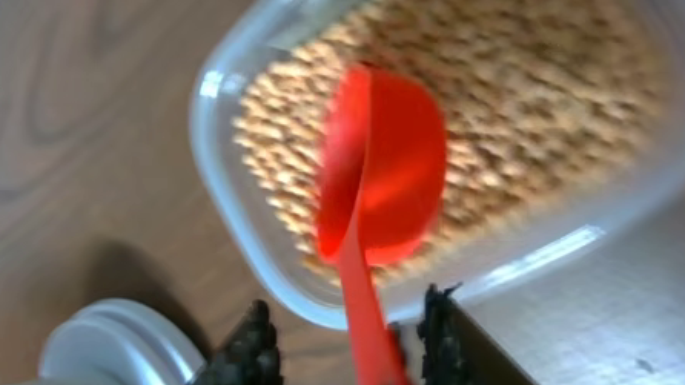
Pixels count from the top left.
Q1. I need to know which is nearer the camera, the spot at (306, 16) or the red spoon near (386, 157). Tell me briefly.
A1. The red spoon near (386, 157) sits closer.

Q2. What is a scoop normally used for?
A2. Scooping and transferring loose material

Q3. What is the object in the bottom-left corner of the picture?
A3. A white, rounded object with layered rims

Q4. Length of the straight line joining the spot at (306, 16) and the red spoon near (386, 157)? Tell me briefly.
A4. My estimate is 6.2 cm.

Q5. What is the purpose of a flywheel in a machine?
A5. A flywheel stores rotational energy and helps keep the speed of a machine steady.

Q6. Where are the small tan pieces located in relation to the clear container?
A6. The small tan pieces are inside the clear container.

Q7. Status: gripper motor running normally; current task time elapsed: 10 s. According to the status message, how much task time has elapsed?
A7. The elapsed task time is 10 seconds.

